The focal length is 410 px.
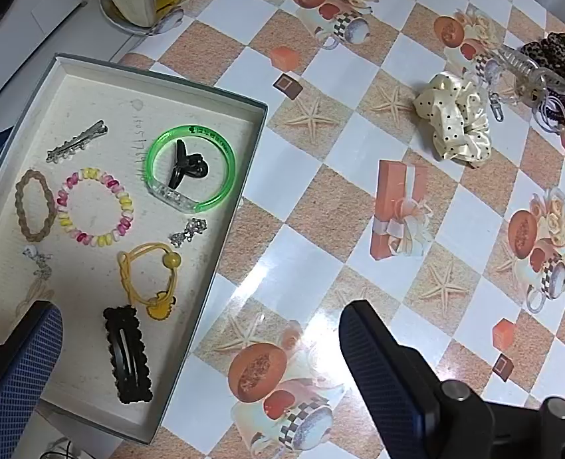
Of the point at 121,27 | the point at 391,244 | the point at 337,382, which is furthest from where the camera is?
the point at 121,27

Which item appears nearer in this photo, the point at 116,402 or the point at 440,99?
the point at 116,402

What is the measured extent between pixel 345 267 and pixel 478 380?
0.592ft

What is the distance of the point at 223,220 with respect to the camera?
0.342 metres

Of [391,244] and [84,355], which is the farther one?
[391,244]

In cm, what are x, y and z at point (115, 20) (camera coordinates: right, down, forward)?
(-44.9, -59.2, 97.1)

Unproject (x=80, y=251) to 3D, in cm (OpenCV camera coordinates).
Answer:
(-17.0, 2.1, 31.6)

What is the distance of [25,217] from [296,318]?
0.255 meters

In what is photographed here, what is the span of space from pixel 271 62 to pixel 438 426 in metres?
0.375

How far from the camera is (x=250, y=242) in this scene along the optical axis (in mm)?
346

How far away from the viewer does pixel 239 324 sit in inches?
13.04

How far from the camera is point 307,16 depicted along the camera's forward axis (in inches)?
15.89

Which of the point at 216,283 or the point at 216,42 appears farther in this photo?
the point at 216,42

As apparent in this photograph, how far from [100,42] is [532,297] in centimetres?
115.0

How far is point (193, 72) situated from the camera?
37.0cm

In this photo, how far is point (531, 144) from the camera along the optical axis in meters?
0.413

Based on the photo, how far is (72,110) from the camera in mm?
341

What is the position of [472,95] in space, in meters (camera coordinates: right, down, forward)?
(0.197, -0.127, 0.365)

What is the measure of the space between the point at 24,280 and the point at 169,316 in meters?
0.135

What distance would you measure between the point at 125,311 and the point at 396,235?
0.801ft

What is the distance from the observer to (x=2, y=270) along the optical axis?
302mm

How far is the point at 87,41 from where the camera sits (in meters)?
0.973

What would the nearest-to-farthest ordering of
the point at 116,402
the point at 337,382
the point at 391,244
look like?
the point at 116,402 < the point at 337,382 < the point at 391,244
